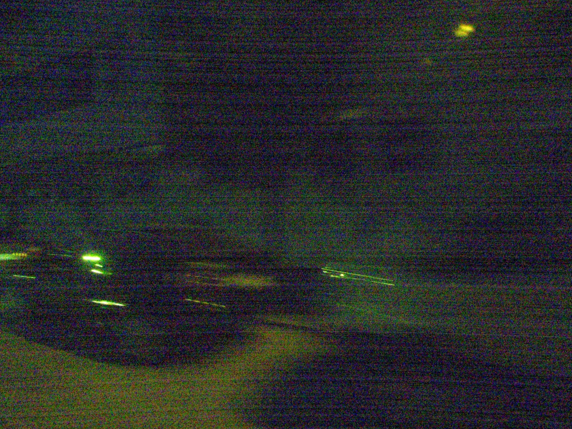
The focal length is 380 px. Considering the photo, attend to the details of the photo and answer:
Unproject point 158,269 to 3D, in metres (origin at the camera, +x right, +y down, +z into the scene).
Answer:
(-1.30, 0.54, 3.93)

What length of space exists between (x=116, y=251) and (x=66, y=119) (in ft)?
38.2

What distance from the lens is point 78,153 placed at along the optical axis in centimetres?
1354

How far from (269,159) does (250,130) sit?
731 millimetres

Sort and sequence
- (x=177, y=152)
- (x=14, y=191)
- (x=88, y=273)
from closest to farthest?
(x=88, y=273) < (x=177, y=152) < (x=14, y=191)

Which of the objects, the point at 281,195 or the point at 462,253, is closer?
the point at 462,253

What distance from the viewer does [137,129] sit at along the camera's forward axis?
38.6 feet

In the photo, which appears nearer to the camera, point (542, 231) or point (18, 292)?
point (542, 231)

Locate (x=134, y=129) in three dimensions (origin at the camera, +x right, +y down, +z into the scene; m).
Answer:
(-4.62, -2.52, 11.85)

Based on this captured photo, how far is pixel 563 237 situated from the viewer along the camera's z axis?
6.47 feet

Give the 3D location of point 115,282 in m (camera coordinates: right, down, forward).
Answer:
(-1.83, 0.71, 4.19)

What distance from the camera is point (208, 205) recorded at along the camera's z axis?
455 inches

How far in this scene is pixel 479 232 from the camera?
2.07 meters

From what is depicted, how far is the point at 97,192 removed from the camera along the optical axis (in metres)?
14.5

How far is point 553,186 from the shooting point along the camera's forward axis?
1.98 metres

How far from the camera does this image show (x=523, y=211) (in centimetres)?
207

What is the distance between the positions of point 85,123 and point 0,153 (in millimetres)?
6395

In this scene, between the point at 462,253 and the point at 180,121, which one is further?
the point at 180,121

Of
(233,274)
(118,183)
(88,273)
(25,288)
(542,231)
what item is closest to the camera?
(542,231)

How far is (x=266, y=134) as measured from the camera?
23.1 ft

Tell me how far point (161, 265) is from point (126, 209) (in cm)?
1060

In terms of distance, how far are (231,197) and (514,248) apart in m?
9.41

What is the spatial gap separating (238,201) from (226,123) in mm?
3847
